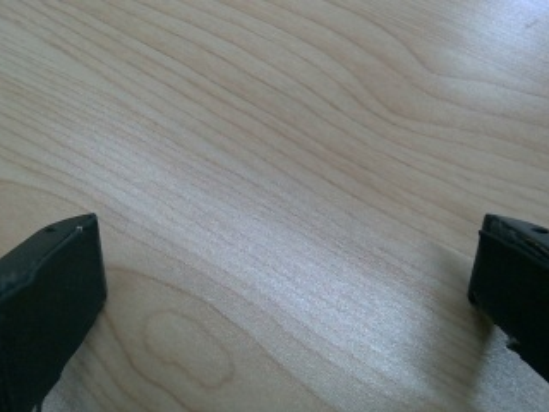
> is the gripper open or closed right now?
the gripper is open, with its two fingers spread wide apart.
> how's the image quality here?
a bit soft and grainy
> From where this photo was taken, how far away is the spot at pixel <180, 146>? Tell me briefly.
Close to 11.6 centimetres.
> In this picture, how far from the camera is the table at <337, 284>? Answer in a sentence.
The camera is 10.0 centimetres from the table at <337, 284>.
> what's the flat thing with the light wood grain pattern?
a table or desk top
